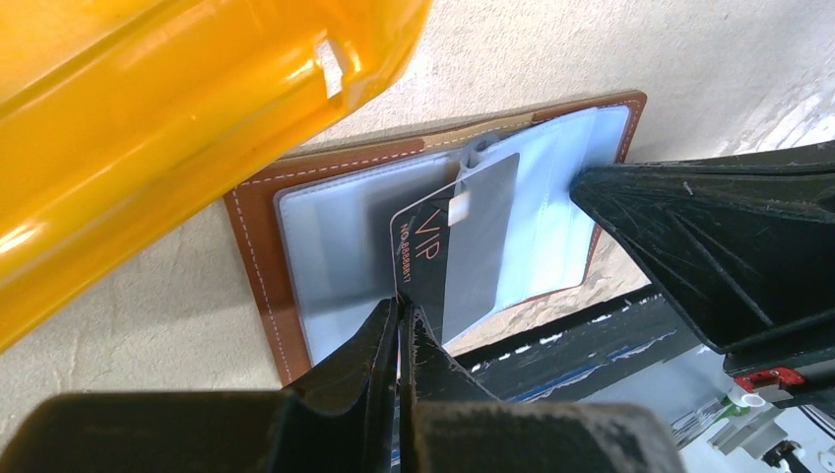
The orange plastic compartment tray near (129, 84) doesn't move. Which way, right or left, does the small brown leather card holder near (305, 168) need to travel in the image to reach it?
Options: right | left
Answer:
left
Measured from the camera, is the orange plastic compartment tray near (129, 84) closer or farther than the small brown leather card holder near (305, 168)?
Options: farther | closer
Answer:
closer
